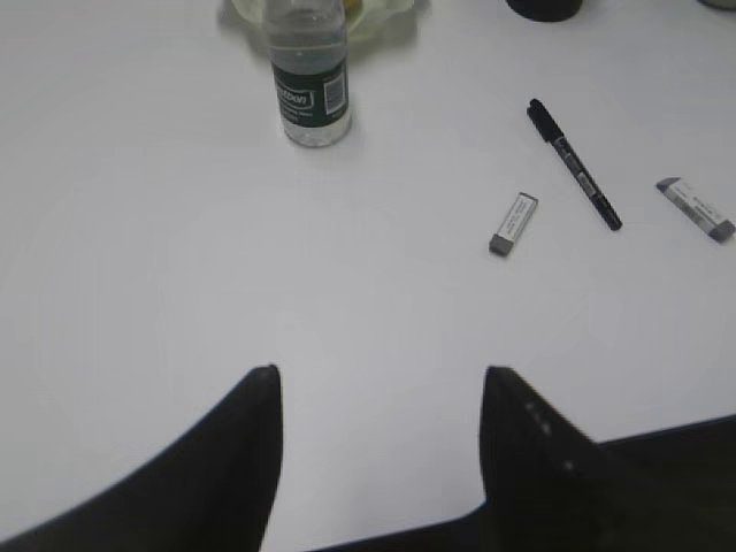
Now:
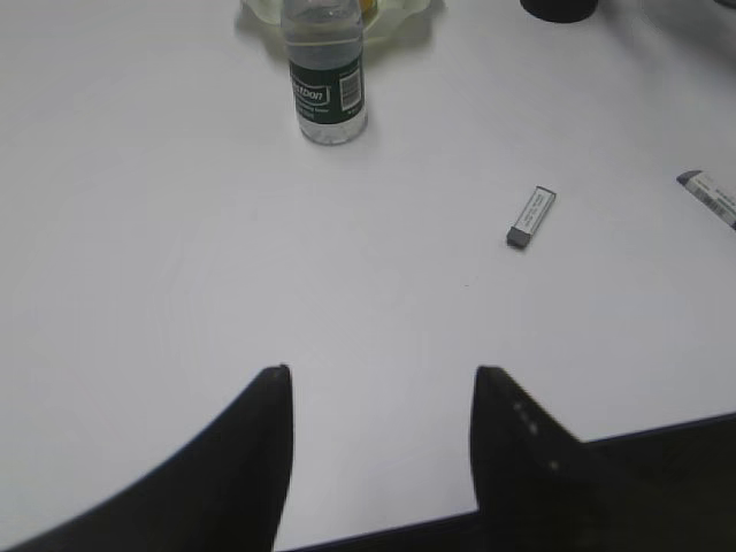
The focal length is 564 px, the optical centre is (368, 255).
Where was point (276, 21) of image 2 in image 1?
[259, 20]
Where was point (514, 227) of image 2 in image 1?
[497, 234]
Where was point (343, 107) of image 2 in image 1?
[327, 111]
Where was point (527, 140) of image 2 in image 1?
[510, 144]
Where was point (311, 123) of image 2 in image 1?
[295, 126]
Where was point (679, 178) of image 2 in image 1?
[658, 185]
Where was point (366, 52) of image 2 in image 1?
[350, 53]
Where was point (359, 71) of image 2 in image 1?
[343, 75]
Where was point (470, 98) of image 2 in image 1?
[455, 99]
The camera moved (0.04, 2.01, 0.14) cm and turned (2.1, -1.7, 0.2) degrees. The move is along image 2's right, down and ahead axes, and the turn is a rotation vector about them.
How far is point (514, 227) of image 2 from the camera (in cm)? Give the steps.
Match in image 1: (497, 234)
Lens distortion: small
With the camera's turn undone = (497, 234) rotated by (-2.1, 1.7, -0.2) degrees = (515, 254)
Shift in y = 254 - 227 = 27 px
Pixels from centre = 254 - 255 = -1 px
Depth = (focal length × move down - pixels from centre × move ahead) / shift = (564 × 2.01 - (-1) × 0.14) / 27 = (1133.64 - (-0.14)) / 27 = 1133.78 / 27 = 42.0 cm
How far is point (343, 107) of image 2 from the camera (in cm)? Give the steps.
Match in image 1: (327, 111)
Lens distortion: small
With the camera's turn undone = (327, 111) rotated by (-2.1, 1.7, -0.2) degrees = (344, 133)
Shift in y = 133 - 107 = 26 px
Pixels from centre = 133 - 255 = -122 px
Depth = (focal length × move down - pixels from centre × move ahead) / shift = (564 × 2.01 - (-122) × 0.14) / 26 = (1133.64 - (-17.08)) / 26 = 1150.72 / 26 = 44.3 cm
